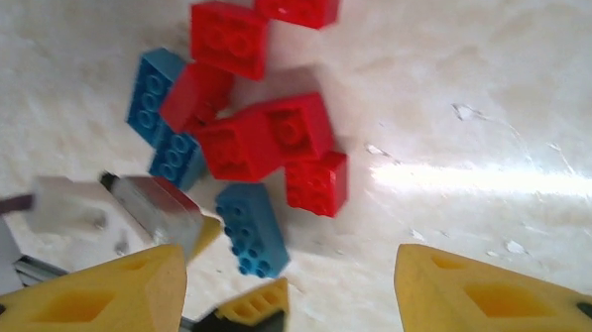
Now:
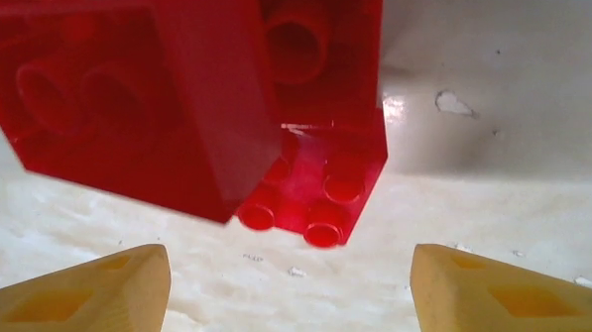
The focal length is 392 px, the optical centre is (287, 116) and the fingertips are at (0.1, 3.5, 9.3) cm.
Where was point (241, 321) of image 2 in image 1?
[322, 290]
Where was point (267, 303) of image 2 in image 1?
[330, 275]
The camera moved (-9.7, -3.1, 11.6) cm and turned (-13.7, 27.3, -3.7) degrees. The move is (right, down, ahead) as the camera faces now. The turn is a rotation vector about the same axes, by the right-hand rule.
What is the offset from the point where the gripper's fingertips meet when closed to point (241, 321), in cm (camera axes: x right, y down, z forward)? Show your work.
Match in image 1: (322, 290)
Lens distortion: small
Corrected for the turn = (322, 290) rotated by (13.7, -27.3, 3.7) degrees = (122, 190)
Disparity in y = 190 - 321 = -131 px
Pixels from centre = 190 - 116 = 74 px
Depth = (focal length * move down - pixels from centre * move ahead) / disparity = (392 * (-3.1) - 74 * 11.6) / (-131) = (-1215.2 - 858.4) / (-131) = -2073.6 / (-131) = 15.8 cm
Right of the camera = (x - centre x) * depth / focal length = (241 - 287) * 15.8 / 392 = -1.9 cm
Down from the camera = (y - centre y) * depth / focal length = (321 - 116) * 15.8 / 392 = 8.3 cm
From the fingertips = (right, down, depth) - fingertips = (-1.9, 8.3, 15.8) - (0.1, 3.5, 9.3) = (-2.0, 4.8, 6.5) cm
Would closing now pinch that exact spot? no
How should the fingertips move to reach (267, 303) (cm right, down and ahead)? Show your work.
Match in image 1: (330, 275)
Lens distortion: small
Corrected for the turn = (330, 275) rotated by (13.7, -27.3, 3.7) degrees = (131, 175)
Disparity in x = 131 - 267 = -136 px
Pixels from centre = 131 - 287 = -156 px
Depth = (focal length * move right - pixels from centre * move ahead) / disparity = (392 * (-9.7) - (-156) * 11.6) / (-136) = (-3802.4 - (-1809.6)) / (-136) = -1992.8 / (-136) = 14.7 cm
Right of the camera = (x - centre x) * depth / focal length = (267 - 287) * 14.7 / 392 = -0.8 cm
Down from the camera = (y - centre y) * depth / focal length = (303 - 116) * 14.7 / 392 = 7.0 cm
From the fingertips = (right, down, depth) - fingertips = (-0.8, 7.0, 14.7) - (0.1, 3.5, 9.3) = (-0.9, 3.5, 5.4) cm
Would closing now pinch that exact spot? no
